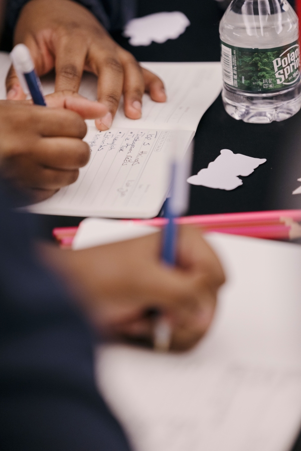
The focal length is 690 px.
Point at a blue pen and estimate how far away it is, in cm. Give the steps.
Pixel: (171, 236)
Edge pixels: (159, 350), (190, 146)
Size in pixels = √((190 - 159)² + (350 - 146)²) = 206 px
Real size ≈ 12.6 cm
Distance from the camera = focal length · real size / size in pixels = 690 · 12.6 / 206 = 42.2 cm
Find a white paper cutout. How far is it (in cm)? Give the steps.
Pixel: (226, 171)
Edge pixels: (190, 183), (265, 159)
Size in pixels = √((265 - 190)² + (183 - 159)²) = 79 px
Real size ≈ 6.4 cm
Distance from the camera = focal length · real size / size in pixels = 690 · 6.4 / 79 = 55.9 cm
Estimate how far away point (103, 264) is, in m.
0.428
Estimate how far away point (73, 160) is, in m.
0.539
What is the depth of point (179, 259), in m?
0.430
